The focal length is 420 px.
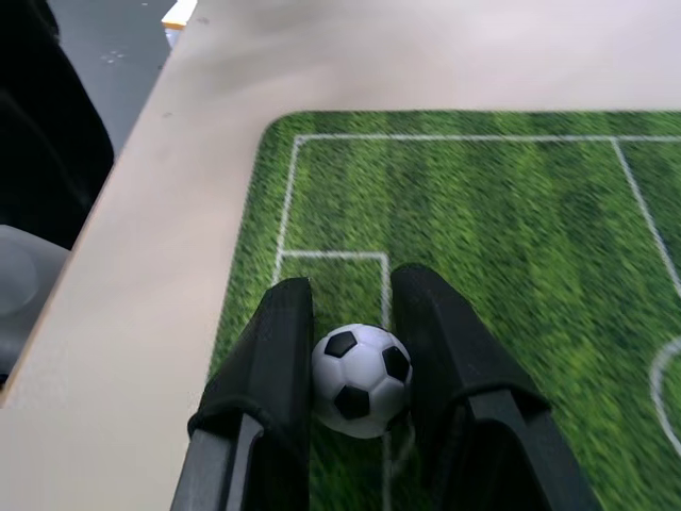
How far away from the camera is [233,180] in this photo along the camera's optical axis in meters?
0.14

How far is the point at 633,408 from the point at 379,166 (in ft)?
0.31

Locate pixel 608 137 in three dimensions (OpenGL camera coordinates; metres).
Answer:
(0.093, 0.040, -0.142)

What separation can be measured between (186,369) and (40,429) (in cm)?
3.6

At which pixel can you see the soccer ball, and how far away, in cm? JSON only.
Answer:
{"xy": [361, 379], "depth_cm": 7.5}

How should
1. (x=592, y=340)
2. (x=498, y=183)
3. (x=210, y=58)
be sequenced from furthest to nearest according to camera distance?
1. (x=210, y=58)
2. (x=498, y=183)
3. (x=592, y=340)

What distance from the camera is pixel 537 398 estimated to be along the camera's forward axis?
0.201 feet

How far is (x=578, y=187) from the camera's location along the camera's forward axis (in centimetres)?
13.1

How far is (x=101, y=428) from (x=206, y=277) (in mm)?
45

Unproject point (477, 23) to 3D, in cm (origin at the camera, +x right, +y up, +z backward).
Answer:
(6.6, 10.8, -19.4)

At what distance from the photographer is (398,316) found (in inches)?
3.58

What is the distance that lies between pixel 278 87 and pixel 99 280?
10.3 centimetres

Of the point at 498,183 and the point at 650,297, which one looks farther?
the point at 498,183

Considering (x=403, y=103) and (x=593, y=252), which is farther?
(x=403, y=103)

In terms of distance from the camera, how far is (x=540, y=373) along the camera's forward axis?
10.1cm

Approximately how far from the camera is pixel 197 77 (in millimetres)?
179

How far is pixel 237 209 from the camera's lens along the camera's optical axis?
0.13 meters

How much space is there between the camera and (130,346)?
4.39 inches
